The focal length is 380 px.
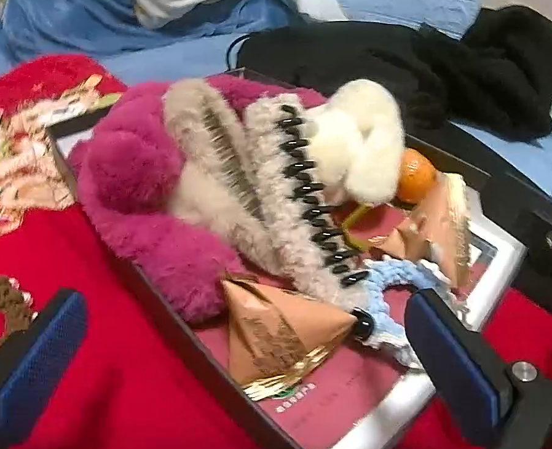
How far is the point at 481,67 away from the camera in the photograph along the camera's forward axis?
365 mm

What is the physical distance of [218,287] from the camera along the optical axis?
6.10 inches

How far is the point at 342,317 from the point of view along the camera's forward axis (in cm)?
14.8

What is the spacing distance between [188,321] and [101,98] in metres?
0.361

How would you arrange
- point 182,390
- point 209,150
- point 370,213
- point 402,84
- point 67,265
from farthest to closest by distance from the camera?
point 402,84
point 370,213
point 67,265
point 209,150
point 182,390

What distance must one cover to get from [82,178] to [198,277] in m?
0.078

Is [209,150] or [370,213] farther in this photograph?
[370,213]

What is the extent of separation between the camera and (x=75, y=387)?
0.141m

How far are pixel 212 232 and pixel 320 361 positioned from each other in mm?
76

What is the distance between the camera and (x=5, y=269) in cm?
19.0

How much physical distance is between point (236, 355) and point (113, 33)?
0.783 m

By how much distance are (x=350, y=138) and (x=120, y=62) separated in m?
0.548

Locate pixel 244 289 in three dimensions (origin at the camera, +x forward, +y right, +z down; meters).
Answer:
(0.139, -0.011, 0.024)

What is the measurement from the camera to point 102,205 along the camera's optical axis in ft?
0.513

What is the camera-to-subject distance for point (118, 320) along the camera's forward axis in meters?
0.174

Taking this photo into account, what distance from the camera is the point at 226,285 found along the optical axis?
0.137 m

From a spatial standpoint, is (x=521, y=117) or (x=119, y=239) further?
(x=521, y=117)

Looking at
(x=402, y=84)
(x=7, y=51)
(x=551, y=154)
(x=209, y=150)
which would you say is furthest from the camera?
(x=7, y=51)

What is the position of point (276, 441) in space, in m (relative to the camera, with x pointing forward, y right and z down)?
(0.111, 0.001, 0.073)

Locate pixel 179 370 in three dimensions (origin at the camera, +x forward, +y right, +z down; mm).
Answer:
(156, -41, 66)

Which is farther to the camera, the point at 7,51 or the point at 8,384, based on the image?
the point at 7,51

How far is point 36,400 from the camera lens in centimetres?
7.1

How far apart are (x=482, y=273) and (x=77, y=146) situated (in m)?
0.275
